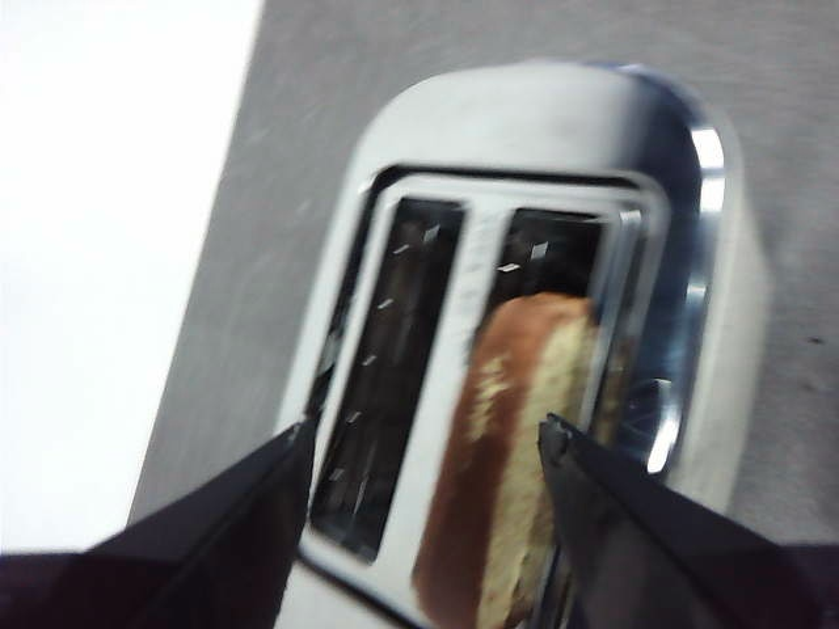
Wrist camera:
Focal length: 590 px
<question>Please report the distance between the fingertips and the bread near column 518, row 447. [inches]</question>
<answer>1.2 in</answer>
